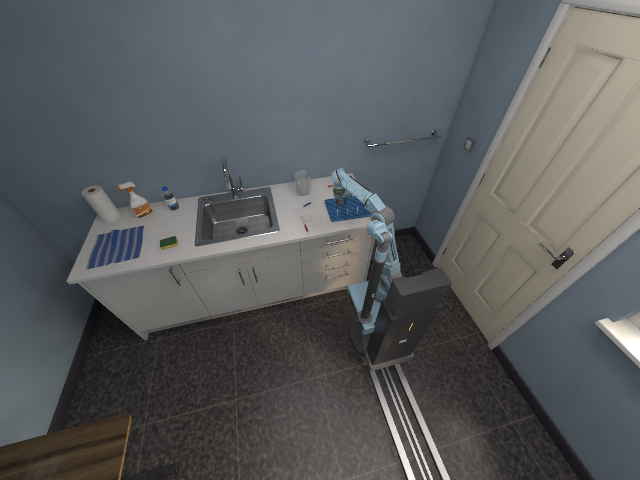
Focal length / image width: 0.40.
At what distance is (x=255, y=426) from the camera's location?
180.7 cm

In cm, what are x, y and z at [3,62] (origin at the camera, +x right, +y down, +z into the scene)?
(-149.5, -83.9, 127.4)

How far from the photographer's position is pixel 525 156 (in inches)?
63.01

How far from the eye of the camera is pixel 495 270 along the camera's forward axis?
1989 millimetres

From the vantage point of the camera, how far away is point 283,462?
1.680 m

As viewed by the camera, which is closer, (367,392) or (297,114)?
(297,114)

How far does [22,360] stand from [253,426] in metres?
1.463

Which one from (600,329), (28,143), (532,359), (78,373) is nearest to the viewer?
(600,329)

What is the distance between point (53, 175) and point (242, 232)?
1.184 meters

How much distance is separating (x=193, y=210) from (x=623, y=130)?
92.35 inches

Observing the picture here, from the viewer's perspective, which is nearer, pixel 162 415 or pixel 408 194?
pixel 162 415

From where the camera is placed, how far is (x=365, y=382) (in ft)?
6.527

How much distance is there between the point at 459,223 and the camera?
2262 mm

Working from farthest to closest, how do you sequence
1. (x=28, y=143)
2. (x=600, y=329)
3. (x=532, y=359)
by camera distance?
(x=532, y=359) > (x=28, y=143) > (x=600, y=329)

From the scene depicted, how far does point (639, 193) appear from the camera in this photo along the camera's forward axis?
3.742 ft

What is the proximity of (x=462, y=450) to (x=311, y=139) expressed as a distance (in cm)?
229.0

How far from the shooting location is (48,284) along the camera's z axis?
6.291 ft

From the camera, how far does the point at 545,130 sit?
1.464 metres

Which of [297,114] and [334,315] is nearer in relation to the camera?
[297,114]

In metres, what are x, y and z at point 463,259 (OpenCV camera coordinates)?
(1.223, 0.166, 2.300)

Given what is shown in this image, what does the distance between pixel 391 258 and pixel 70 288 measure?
244.2cm

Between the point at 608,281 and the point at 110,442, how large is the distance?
2384 millimetres

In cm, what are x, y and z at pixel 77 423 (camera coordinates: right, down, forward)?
(-163.6, 123.8, 182.0)
